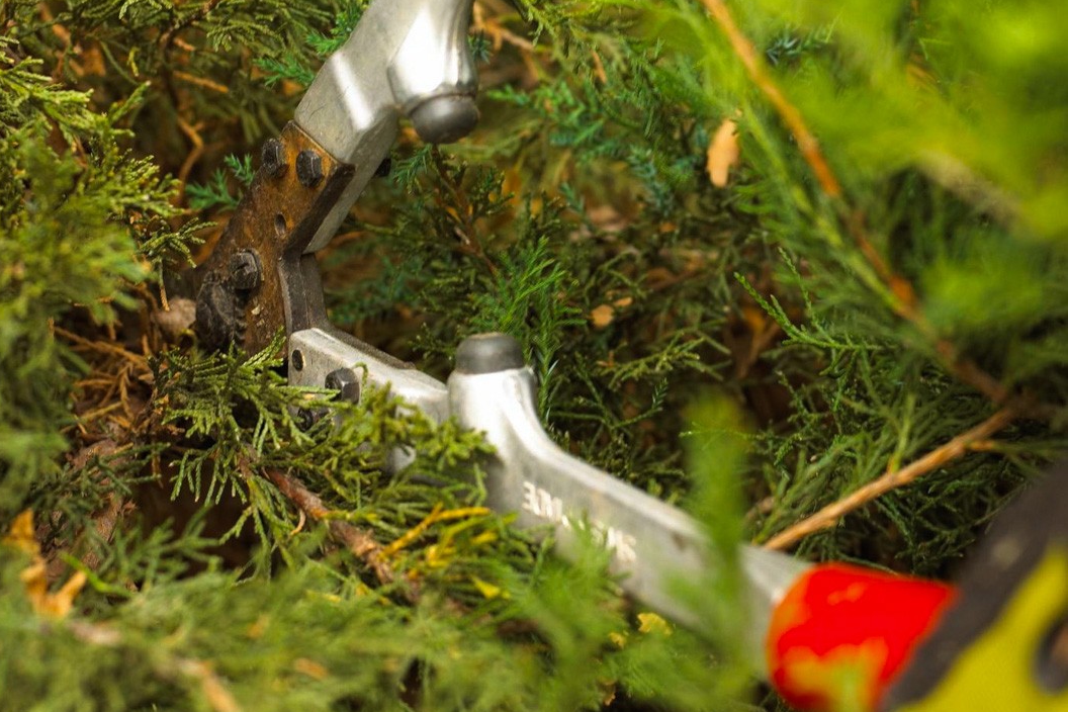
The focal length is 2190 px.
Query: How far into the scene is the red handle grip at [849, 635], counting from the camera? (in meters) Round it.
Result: 0.58 meters.
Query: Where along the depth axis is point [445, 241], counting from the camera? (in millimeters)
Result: 832 millimeters.
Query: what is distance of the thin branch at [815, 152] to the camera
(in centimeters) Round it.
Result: 62 centimeters.
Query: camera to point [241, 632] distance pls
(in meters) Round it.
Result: 0.62 meters.
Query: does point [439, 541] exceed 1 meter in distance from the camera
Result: No.
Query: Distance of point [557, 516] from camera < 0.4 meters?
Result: No.
